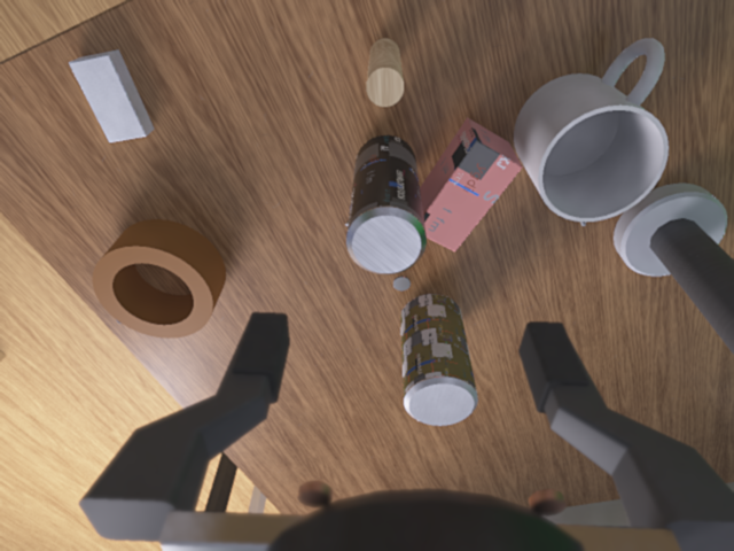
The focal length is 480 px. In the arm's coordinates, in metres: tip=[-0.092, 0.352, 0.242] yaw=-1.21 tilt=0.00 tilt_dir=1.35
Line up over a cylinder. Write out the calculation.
Cylinder: at (384, 74)
Going straight down, the gripper lands at: (393, 99)
Offset right in the image ~ -0.006 m
Offset up in the image ~ 0.015 m
Image right, in the arm's axes = (cos(yaw), sin(yaw)) = (cos(-1.21), sin(-1.21)) = (0.353, -0.936)
Image up, in the arm's axes = (-sin(yaw), cos(yaw)) = (0.936, 0.353)
Move = offset right * image right + offset up * image up = -0.006 * (0.353, -0.936) + 0.015 * (0.936, 0.353) = (0.012, 0.011) m
Target = tip + move = (-0.092, 0.352) + (0.012, 0.011) = (-0.080, 0.363) m
Length of the move = sqrt(0.012**2 + 0.011**2) = 0.016 m
Already lined up (within 0.02 m)? 0.016 < 0.02, so yes
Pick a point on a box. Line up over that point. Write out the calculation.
Box: at (466, 184)
Going straight down, the gripper lands at: (393, 99)
Offset right in the image ~ 0.062 m
Offset up in the image ~ -0.074 m
Image right, in the arm's axes = (cos(yaw), sin(yaw)) = (cos(-1.21), sin(-1.21)) = (0.353, -0.936)
Image up, in the arm's axes = (-sin(yaw), cos(yaw)) = (0.936, 0.353)
Move = offset right * image right + offset up * image up = 0.062 * (0.353, -0.936) + (-0.074) * (0.936, 0.353) = (-0.047, -0.084) m
Target = tip + move = (-0.092, 0.352) + (-0.047, -0.084) = (-0.139, 0.268) m
Length of the move = sqrt((-0.047)**2 + (-0.084)**2) = 0.096 m
Already lined up (within 0.02 m)? 0.096 >= 0.02, so no
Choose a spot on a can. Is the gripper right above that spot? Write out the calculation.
Can: at (385, 208)
Going straight down, the gripper lands at: (393, 99)
Offset right in the image ~ -0.002 m
Offset up in the image ~ -0.055 m
Image right, in the arm's axes = (cos(yaw), sin(yaw)) = (cos(-1.21), sin(-1.21)) = (0.353, -0.936)
Image up, in the arm's axes = (-sin(yaw), cos(yaw)) = (0.936, 0.353)
Move = offset right * image right + offset up * image up = -0.002 * (0.353, -0.936) + (-0.055) * (0.936, 0.353) = (-0.052, -0.018) m
Target = tip + move = (-0.092, 0.352) + (-0.052, -0.018) = (-0.144, 0.334) m
Length of the move = sqrt((-0.052)**2 + (-0.018)**2) = 0.055 m
Lined up (within 0.02 m)? 0.055 >= 0.02, so no
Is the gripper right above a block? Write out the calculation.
Block: at (112, 95)
Going straight down, the gripper lands at: (393, 99)
Offset right in the image ~ -0.217 m
Offset up in the image ~ -0.025 m
Image right, in the arm's axes = (cos(yaw), sin(yaw)) = (cos(-1.21), sin(-1.21)) = (0.353, -0.936)
Image up, in the arm's axes = (-sin(yaw), cos(yaw)) = (0.936, 0.353)
Move = offset right * image right + offset up * image up = -0.217 * (0.353, -0.936) + (-0.025) * (0.936, 0.353) = (-0.100, 0.194) m
Target = tip + move = (-0.092, 0.352) + (-0.100, 0.194) = (-0.192, 0.546) m
Length of the move = sqrt((-0.100)**2 + 0.194**2) = 0.218 m
Lined up (within 0.02 m)? 0.218 >= 0.02, so no
